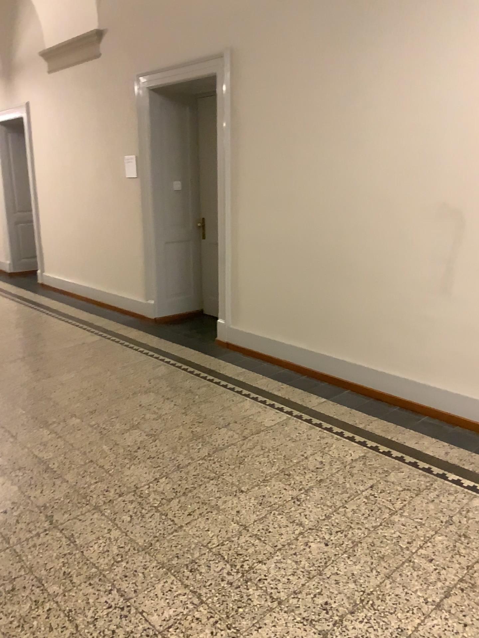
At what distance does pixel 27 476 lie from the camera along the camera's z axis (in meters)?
2.77

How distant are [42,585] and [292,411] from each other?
1936 millimetres

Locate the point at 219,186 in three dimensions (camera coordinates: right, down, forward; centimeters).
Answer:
(-17, -109, 461)

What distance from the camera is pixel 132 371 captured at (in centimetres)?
427

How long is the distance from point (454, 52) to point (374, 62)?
1.76 ft

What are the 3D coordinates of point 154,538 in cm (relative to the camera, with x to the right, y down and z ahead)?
(-36, 98, 229)

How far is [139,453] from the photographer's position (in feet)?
9.87

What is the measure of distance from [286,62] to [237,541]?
330 cm

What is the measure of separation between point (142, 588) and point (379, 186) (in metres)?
2.74

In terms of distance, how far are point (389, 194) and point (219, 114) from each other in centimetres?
177

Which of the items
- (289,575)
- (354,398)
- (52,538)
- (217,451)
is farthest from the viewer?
(354,398)

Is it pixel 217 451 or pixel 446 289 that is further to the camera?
pixel 446 289

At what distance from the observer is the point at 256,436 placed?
10.6 feet

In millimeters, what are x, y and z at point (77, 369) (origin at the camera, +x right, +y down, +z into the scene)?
(-1318, 466, 4320)

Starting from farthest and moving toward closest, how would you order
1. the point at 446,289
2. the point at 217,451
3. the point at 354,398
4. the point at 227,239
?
the point at 227,239 > the point at 354,398 > the point at 446,289 > the point at 217,451

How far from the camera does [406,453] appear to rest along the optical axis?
2980 mm

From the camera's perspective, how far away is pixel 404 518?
95.4 inches

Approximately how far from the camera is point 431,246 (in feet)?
10.9

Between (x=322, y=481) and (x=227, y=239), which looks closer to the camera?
(x=322, y=481)

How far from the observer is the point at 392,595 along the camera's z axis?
78.0 inches

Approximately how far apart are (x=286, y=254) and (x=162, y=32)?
8.06 ft

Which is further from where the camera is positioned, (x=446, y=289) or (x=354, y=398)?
(x=354, y=398)

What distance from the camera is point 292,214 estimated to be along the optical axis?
4.11 meters
